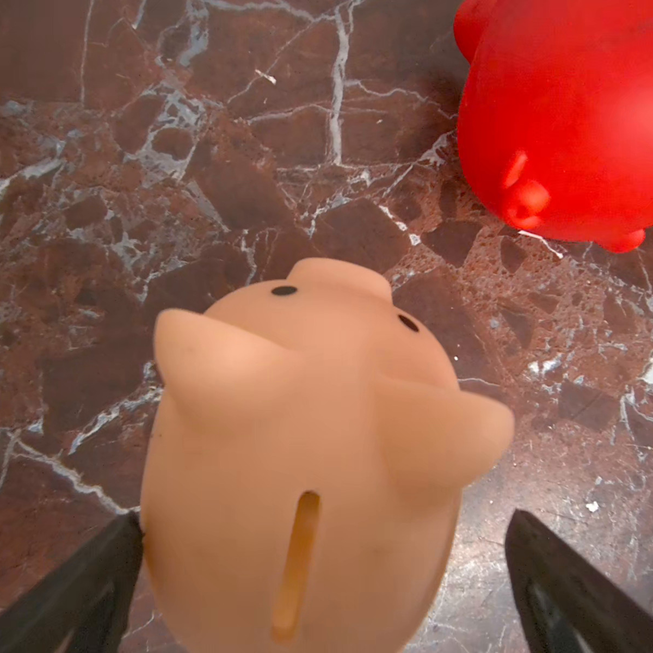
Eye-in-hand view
A crop window starts centred on the image; to bring it closer to the red piggy bank seen at (623, 125), should it slide left or right?
right

If a scanner bar swept this photo starting at its right side, which would it pass over sooner, the red piggy bank seen at (623, 125) or the peach-tan plastic piggy bank seen at (321, 443)?
the red piggy bank

